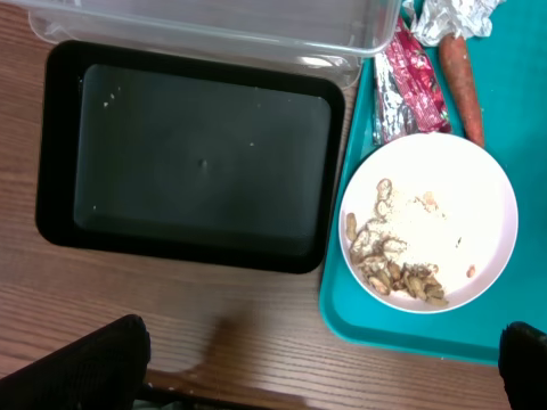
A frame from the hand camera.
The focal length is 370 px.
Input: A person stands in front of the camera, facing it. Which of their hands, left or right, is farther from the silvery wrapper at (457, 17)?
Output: right
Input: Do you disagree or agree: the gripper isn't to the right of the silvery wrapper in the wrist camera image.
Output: agree
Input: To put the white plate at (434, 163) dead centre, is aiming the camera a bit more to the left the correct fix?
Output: no
